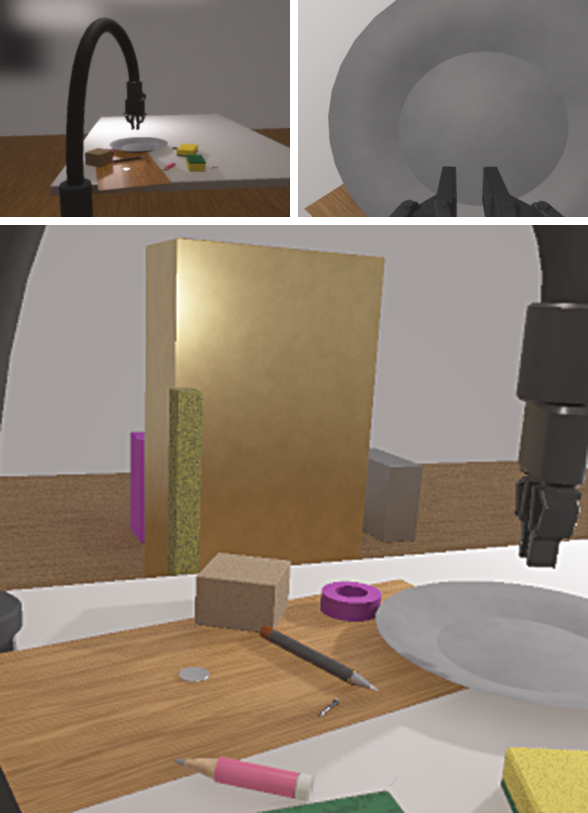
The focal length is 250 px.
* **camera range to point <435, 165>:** 23 centimetres
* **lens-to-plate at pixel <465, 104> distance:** 21 centimetres
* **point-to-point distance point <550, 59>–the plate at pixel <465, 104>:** 8 centimetres
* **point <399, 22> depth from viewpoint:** 18 centimetres
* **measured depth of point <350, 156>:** 22 centimetres
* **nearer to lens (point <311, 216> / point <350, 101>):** point <350, 101>
